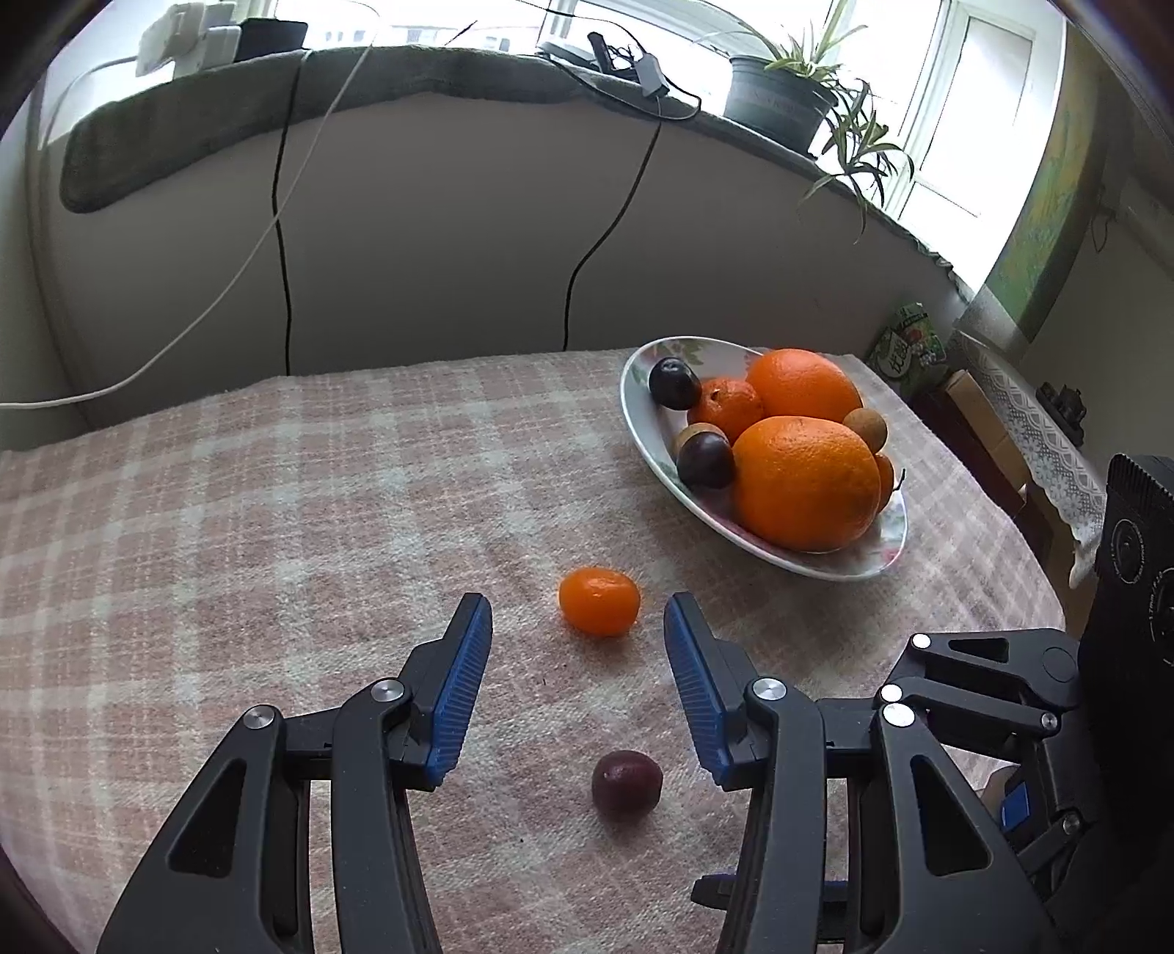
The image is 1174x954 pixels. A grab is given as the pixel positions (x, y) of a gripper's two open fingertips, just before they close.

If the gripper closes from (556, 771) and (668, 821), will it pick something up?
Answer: Yes

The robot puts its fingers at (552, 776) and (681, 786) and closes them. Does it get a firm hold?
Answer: Yes

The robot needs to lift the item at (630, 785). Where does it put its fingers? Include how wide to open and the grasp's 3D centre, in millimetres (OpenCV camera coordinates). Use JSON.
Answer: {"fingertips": [[552, 782], [680, 784]], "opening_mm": 42, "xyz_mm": [13, 92, 118]}

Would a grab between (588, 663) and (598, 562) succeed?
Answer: Yes

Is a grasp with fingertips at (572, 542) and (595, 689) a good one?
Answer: Yes

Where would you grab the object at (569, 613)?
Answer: [[593, 561], [593, 665]]

